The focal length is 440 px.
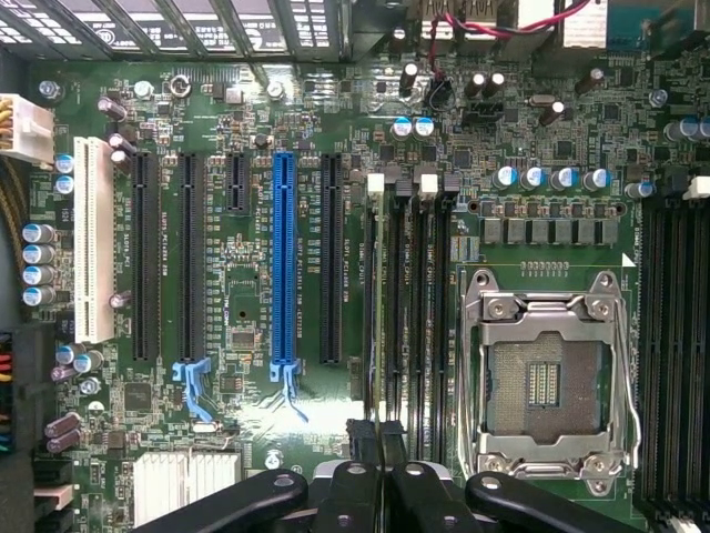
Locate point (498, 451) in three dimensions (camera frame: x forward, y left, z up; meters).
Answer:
(0.193, -0.064, -0.080)

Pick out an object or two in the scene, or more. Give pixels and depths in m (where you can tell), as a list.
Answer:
- CPU socket (544,378): 0.195 m
- ram (378,322)

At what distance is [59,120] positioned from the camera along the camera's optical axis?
193mm

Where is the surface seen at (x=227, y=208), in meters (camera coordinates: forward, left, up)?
(0.189, 0.055, 0.027)

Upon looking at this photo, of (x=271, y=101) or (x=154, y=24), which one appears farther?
(x=271, y=101)

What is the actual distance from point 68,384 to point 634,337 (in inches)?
10.15

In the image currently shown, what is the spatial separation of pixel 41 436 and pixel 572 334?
233 mm

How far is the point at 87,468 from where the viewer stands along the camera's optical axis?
0.197 meters

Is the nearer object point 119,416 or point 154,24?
point 154,24

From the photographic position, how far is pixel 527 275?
7.72 inches

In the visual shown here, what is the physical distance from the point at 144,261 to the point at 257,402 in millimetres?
80

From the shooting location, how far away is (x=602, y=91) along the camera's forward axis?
0.640 ft

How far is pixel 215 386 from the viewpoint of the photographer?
19.7 cm

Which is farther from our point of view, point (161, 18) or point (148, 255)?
point (148, 255)

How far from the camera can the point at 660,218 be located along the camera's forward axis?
0.637 ft

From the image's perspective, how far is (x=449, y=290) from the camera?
0.196 meters

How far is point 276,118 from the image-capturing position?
0.194 m

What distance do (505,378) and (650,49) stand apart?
0.161 m
